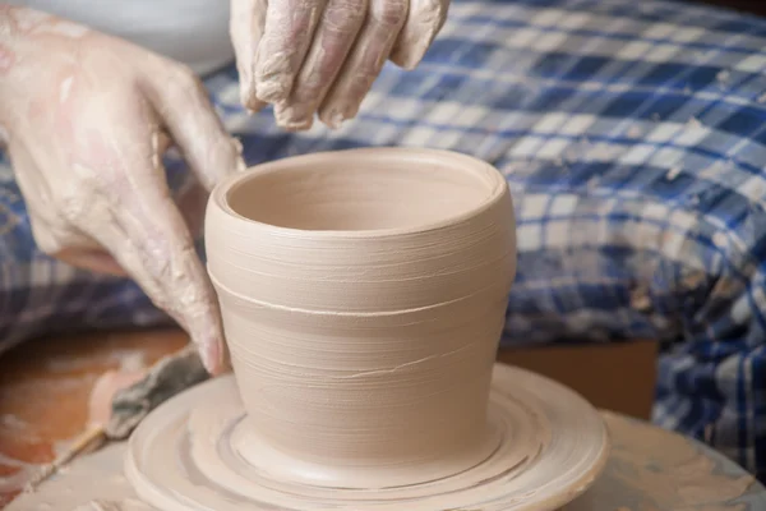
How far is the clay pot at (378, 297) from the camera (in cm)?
79.4
